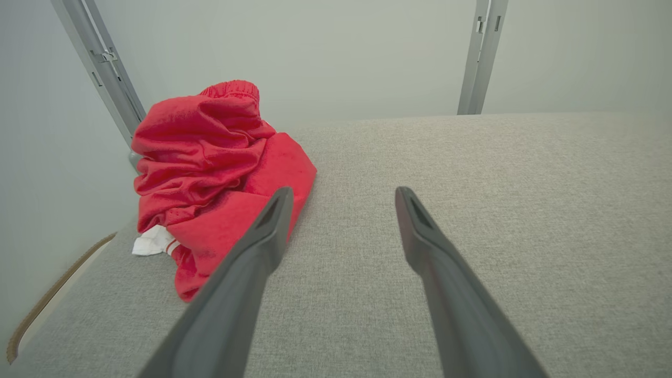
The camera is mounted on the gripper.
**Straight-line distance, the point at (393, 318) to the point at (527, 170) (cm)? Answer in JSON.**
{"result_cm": 23.9}

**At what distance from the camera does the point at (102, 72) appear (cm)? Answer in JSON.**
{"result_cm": 64.6}

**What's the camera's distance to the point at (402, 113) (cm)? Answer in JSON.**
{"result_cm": 77.3}

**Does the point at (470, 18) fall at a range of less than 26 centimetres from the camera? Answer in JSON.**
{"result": false}

